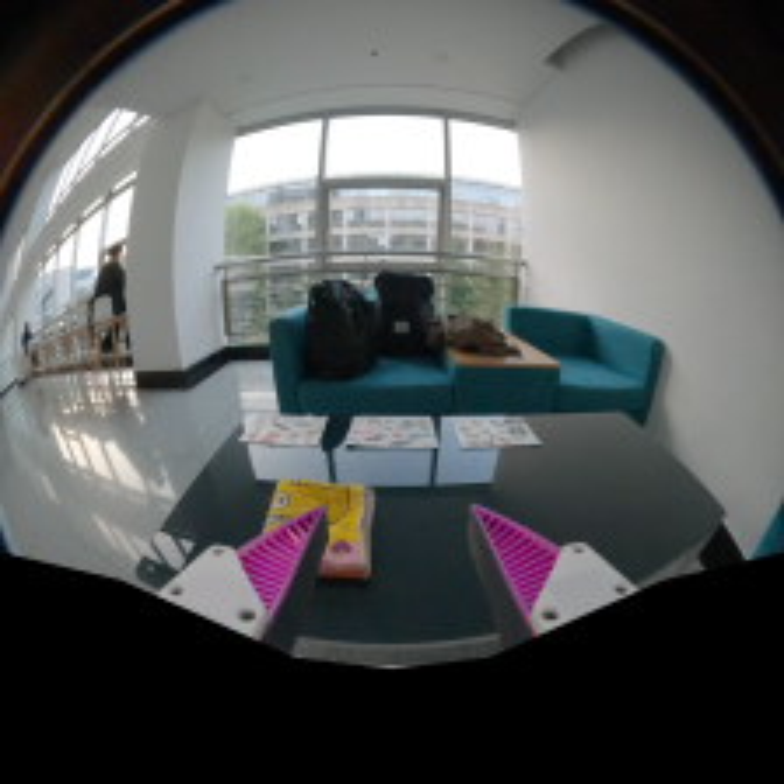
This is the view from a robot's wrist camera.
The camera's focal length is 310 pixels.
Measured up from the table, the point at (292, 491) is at 4.2 cm.
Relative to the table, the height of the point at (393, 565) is 0.0 cm.
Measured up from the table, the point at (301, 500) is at 3.7 cm.
